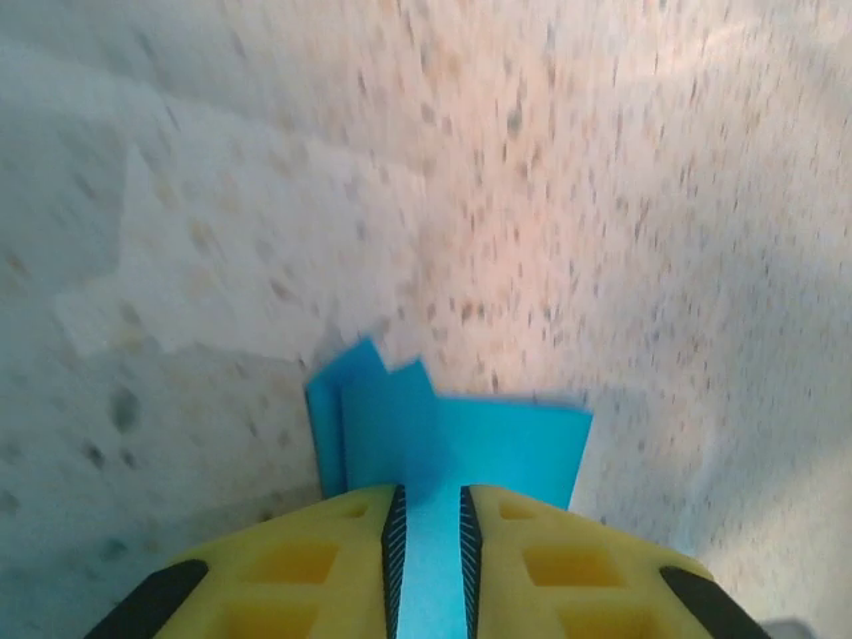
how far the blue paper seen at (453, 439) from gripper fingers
17mm
